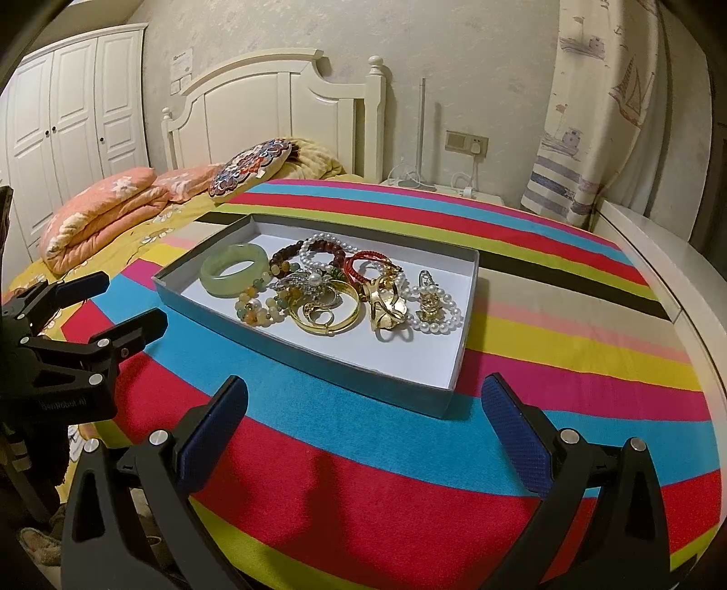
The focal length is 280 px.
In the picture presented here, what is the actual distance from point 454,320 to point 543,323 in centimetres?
9.5

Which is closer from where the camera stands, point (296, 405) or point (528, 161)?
point (296, 405)

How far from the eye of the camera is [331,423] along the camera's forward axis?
0.515 feet

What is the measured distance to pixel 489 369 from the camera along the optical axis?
186 mm

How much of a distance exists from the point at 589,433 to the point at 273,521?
0.682 feet

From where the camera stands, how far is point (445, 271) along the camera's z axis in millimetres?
279

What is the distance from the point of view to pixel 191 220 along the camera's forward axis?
856 millimetres

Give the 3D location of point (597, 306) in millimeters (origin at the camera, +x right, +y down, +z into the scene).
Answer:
(267, 6, 242)

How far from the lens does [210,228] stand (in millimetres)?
391

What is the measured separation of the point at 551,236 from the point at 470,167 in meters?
0.773

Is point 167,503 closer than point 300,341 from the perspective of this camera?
Yes

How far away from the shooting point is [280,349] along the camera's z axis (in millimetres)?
176

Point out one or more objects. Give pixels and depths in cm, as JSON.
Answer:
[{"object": "gold ornament", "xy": [385, 309], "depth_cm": 20.4}]

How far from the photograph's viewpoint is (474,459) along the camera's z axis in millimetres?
135

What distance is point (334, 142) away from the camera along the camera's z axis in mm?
1095

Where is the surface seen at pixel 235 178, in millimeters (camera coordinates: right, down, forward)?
(-463, -438, 851)

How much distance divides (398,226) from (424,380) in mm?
250
